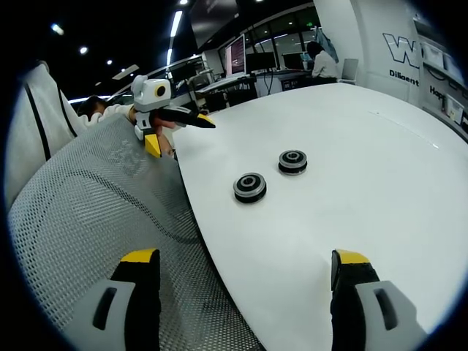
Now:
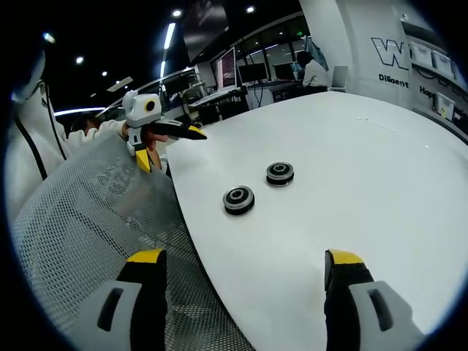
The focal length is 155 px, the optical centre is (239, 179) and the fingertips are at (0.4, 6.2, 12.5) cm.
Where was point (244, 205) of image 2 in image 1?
[255, 193]
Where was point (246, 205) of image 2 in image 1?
[257, 193]
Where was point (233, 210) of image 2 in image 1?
[244, 197]
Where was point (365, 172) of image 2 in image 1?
[376, 166]
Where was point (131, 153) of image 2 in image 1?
[138, 137]
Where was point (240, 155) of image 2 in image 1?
[249, 142]
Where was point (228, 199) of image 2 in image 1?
[239, 186]
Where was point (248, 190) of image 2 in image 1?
[261, 177]
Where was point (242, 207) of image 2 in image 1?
[253, 195]
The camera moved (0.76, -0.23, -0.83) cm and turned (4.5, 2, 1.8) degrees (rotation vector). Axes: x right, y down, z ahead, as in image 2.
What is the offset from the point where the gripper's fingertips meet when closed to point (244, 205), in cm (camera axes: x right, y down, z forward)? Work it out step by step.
Match in image 1: (255, 193)
Lens distortion: small
Without the rotation = (255, 193) rotated by (-4.5, -2, -1.8) degrees = (250, 205)
Parallax in x = 250 - 244 = 6 px, too small to triangulate
Depth by eye: about 19.6 cm
Right of the camera = (x - centre x) * depth / focal length = (244 - 239) * 19.6 / 155 = 0.6 cm
Down from the camera = (y - centre y) * depth / focal length = (205 - 179) * 19.6 / 155 = 3.3 cm
Offset = (right, down, depth) - fingertips = (0.6, 3.3, 19.6) - (0.4, 6.2, 12.5) = (0.2, -2.9, 7.1) cm
Between the fingers? no
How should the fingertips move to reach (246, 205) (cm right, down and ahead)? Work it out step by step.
Match in image 1: (257, 193)
Lens distortion: small
Without the rotation = (257, 193) rotated by (-4.5, -2, -1.8) degrees = (252, 205)
Parallax in x = 252 - 246 = 6 px, too small to triangulate
Depth by eye: about 19.7 cm
Right of the camera = (x - centre x) * depth / focal length = (246 - 239) * 19.7 / 155 = 0.9 cm
Down from the camera = (y - centre y) * depth / focal length = (205 - 179) * 19.7 / 155 = 3.3 cm
Offset = (right, down, depth) - fingertips = (0.9, 3.3, 19.7) - (0.4, 6.2, 12.5) = (0.5, -2.9, 7.2) cm
Between the fingers? no
